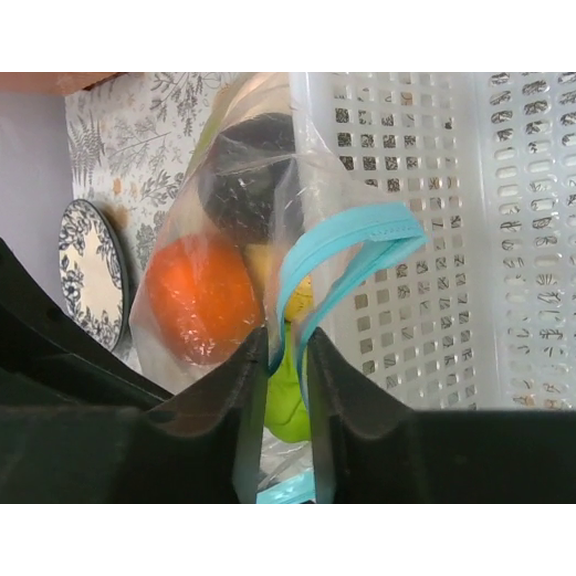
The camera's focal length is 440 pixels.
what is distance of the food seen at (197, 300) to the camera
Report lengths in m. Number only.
0.235
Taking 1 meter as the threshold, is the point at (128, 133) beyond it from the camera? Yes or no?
No.
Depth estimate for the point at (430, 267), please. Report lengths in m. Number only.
0.222
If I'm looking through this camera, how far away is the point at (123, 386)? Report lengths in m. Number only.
0.174
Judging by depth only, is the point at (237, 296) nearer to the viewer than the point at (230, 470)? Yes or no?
No.
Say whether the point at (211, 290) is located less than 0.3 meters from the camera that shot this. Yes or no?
Yes.
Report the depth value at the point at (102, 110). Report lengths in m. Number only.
0.542
